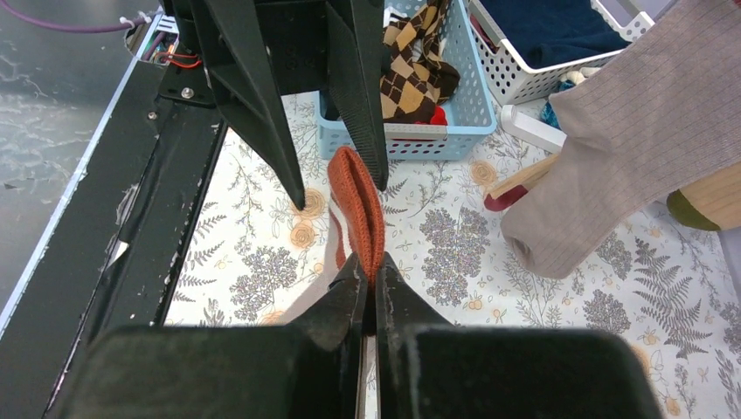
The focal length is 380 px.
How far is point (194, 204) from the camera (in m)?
0.420
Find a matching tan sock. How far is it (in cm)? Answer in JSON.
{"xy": [649, 120], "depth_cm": 20.9}
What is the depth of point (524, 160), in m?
0.535
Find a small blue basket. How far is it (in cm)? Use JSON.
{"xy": [415, 141], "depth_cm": 45.1}
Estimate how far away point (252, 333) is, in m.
0.034
